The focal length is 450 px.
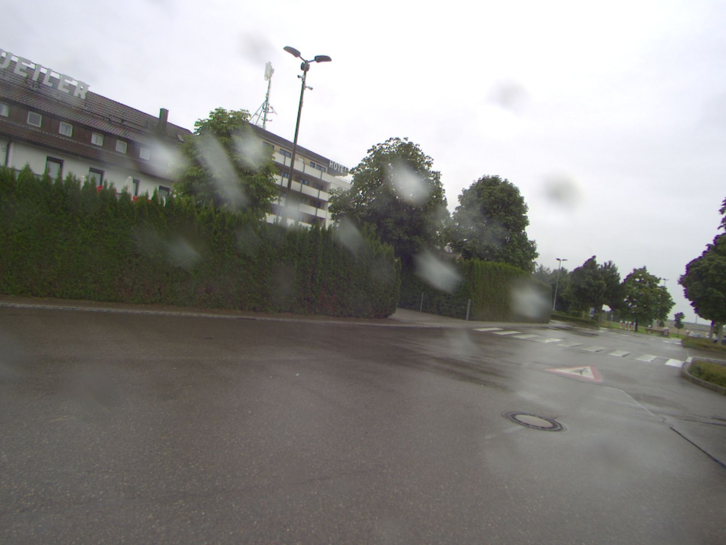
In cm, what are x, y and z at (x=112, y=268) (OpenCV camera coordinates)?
(-650, -10, 1169)

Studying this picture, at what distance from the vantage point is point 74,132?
31.4 m

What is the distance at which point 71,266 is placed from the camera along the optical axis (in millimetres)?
11120

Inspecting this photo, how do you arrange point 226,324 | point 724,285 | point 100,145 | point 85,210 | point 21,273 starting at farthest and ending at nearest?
point 100,145 > point 724,285 > point 226,324 > point 85,210 > point 21,273

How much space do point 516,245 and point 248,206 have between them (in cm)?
2511

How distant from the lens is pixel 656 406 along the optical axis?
7.68 meters

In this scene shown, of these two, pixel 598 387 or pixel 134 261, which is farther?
pixel 134 261

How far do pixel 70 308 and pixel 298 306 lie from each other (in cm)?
647

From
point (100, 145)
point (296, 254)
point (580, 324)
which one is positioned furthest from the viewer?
point (580, 324)

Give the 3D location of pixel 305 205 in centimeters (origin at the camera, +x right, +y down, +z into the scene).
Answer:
(-903, -1013, 7052)

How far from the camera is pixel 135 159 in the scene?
34815 mm

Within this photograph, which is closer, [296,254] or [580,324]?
[296,254]

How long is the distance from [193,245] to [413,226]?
12.7 meters

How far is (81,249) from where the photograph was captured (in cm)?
1123

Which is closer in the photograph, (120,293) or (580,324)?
(120,293)

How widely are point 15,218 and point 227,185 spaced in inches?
248

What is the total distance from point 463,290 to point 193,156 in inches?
523

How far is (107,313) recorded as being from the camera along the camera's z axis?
1162 cm

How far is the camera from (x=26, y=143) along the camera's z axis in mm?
28456

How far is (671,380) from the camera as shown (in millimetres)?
10594

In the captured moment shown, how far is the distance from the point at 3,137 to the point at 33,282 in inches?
929

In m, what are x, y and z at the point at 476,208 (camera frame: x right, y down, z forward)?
(9.62, -5.21, 37.99)

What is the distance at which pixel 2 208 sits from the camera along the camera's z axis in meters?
10.1
